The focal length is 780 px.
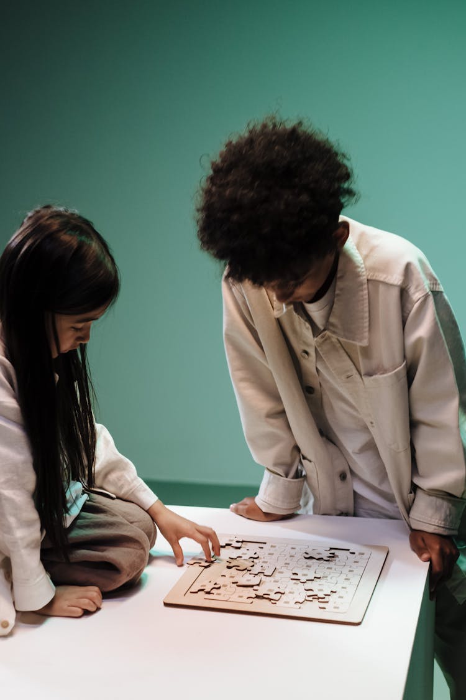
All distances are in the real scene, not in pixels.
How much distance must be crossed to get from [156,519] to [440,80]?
1950 mm

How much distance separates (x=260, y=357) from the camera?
1.42 m

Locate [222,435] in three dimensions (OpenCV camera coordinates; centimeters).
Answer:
(-4, 34, 312)

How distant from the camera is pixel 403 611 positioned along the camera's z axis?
3.46 ft

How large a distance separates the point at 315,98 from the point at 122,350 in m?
1.22

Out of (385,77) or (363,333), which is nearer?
(363,333)

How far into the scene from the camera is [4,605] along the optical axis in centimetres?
103

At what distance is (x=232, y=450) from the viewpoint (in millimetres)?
3129

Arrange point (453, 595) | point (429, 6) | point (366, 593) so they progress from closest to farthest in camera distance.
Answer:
point (366, 593) → point (453, 595) → point (429, 6)

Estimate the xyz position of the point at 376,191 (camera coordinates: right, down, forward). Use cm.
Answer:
(50, -55, 274)

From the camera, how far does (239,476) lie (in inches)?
124

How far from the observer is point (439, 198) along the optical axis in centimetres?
270

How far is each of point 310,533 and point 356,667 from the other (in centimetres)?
44

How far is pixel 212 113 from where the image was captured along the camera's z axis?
289 centimetres

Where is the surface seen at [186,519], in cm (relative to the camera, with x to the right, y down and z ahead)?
(-8, 28, 128)

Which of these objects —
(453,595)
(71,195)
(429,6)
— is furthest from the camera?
(71,195)

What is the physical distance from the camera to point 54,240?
1055mm

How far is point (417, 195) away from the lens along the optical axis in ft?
8.89

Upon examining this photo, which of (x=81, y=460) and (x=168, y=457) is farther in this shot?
(x=168, y=457)

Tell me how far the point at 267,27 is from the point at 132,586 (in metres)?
2.16

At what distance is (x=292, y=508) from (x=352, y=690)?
579 millimetres

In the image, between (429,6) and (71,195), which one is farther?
(71,195)

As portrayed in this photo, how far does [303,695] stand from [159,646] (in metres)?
0.21
